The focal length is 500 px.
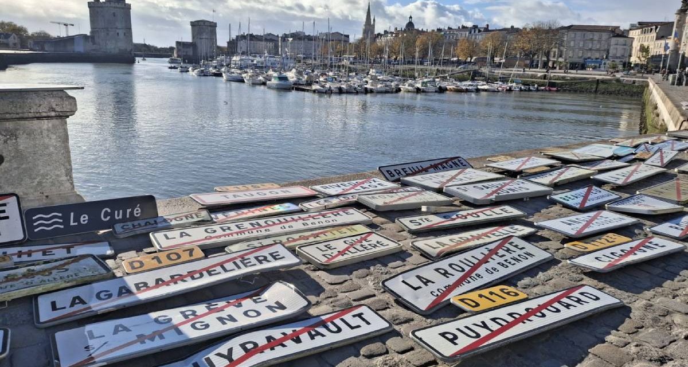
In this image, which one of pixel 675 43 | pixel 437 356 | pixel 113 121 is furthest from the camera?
pixel 675 43

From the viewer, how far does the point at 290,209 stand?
22.9 ft

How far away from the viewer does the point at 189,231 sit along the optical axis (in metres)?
5.80

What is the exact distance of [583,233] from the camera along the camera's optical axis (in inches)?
251

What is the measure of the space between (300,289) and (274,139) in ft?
78.9

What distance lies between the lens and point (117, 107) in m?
40.3

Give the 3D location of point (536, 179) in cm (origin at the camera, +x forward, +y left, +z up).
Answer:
(946, -368, 7)

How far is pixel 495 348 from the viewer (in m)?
3.76

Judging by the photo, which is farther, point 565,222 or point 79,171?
point 79,171

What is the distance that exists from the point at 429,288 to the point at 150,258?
2768mm

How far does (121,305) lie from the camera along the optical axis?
395 centimetres

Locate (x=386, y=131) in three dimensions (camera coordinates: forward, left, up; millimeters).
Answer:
(33031, -2807, 3456)

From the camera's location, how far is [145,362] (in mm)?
3402

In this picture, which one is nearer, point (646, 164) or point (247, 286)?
point (247, 286)

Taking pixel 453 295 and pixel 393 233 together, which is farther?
pixel 393 233

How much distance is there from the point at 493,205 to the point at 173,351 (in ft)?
18.5

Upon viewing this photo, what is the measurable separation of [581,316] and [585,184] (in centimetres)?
604

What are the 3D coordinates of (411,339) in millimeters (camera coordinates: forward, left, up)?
(3877, -531, -1221)

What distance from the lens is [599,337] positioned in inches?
161

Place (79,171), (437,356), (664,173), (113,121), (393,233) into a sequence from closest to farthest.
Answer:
(437,356), (393,233), (664,173), (79,171), (113,121)

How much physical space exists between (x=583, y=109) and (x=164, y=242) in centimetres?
5528

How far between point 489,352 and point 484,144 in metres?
27.3

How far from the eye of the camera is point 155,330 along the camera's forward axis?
143 inches
